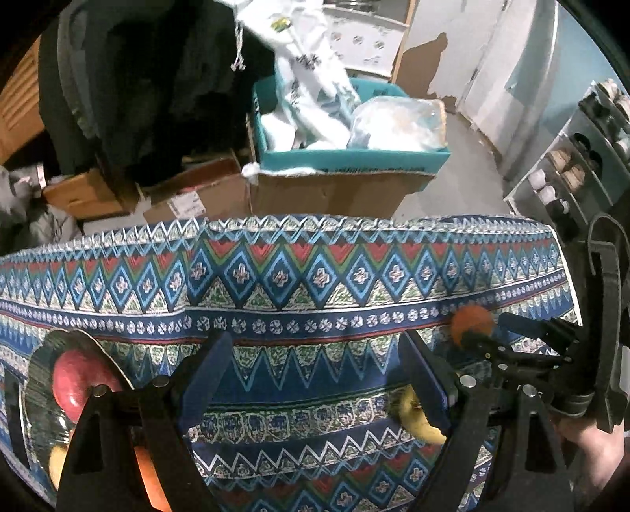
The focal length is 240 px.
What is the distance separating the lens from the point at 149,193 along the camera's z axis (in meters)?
0.55

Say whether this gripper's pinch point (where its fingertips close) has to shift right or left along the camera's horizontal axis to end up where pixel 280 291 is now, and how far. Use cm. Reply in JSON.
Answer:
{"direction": "left", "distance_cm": 2.7}

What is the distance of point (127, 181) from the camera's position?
0.55 metres

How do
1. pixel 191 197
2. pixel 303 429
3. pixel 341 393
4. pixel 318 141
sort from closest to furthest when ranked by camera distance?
1. pixel 303 429
2. pixel 341 393
3. pixel 318 141
4. pixel 191 197

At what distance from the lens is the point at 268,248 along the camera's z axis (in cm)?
20.6

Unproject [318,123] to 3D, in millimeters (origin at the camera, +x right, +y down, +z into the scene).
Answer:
(9, -236, 353)

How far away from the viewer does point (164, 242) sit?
202 millimetres

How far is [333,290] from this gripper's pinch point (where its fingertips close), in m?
0.08

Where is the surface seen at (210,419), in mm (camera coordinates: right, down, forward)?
(-74, 110, 136)

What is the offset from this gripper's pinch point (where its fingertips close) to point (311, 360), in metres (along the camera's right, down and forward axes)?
(-0.002, 0.041, 0.054)

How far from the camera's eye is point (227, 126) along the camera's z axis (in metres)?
0.44

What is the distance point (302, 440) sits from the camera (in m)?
0.15

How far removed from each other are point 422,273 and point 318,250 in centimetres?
10.8

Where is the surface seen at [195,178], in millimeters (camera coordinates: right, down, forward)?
(-308, -229, 550)

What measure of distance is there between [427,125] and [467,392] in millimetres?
438

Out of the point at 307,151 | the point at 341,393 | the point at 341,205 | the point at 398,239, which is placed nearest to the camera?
the point at 341,393

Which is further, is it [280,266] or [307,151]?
[307,151]

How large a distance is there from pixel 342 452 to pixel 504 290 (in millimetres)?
277

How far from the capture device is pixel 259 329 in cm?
18.1

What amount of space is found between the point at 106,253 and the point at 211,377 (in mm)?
213

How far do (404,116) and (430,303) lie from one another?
335 mm

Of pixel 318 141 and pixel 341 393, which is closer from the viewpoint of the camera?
pixel 341 393

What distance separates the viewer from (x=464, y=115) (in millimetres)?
1232

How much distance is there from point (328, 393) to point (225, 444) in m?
0.09

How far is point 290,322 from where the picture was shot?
0.630ft

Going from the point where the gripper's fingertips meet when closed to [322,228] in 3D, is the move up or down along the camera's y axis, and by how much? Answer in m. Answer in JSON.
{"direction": "up", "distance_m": 0.069}

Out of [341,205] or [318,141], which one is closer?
[318,141]
